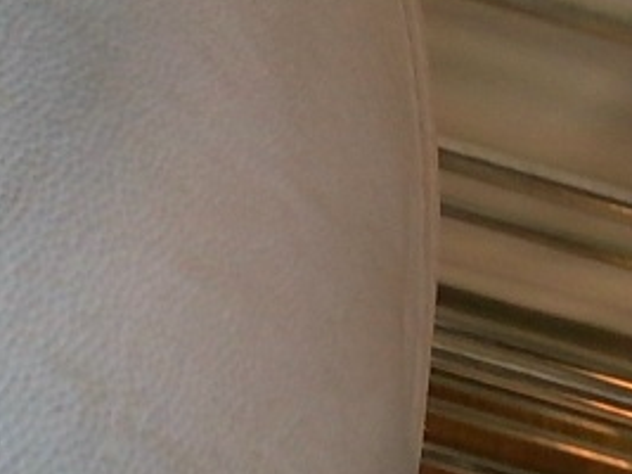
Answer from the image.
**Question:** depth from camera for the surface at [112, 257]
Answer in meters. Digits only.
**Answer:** 0.062

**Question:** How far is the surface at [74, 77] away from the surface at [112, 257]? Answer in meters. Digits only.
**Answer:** 0.013

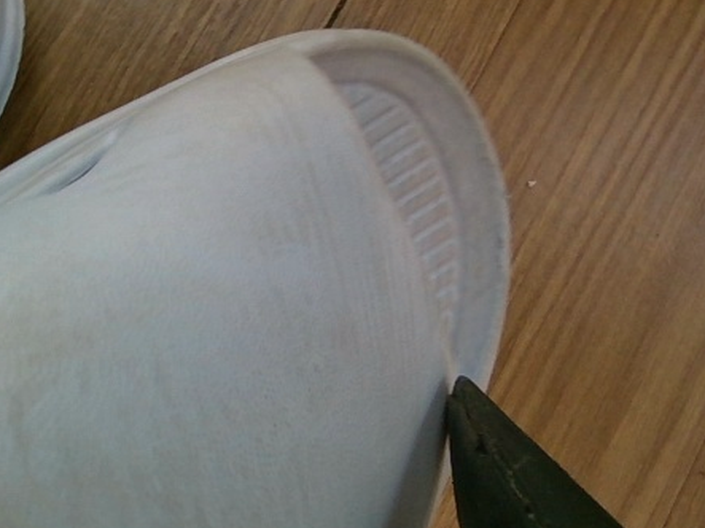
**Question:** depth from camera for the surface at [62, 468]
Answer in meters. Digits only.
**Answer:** 0.060

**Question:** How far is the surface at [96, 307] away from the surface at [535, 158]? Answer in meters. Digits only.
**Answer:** 0.144

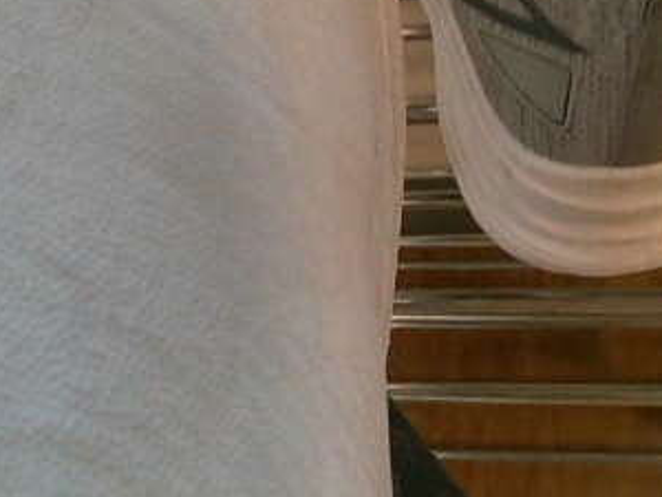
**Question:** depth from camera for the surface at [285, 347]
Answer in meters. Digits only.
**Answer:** 0.067

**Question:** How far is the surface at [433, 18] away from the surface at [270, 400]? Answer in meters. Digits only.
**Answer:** 0.171

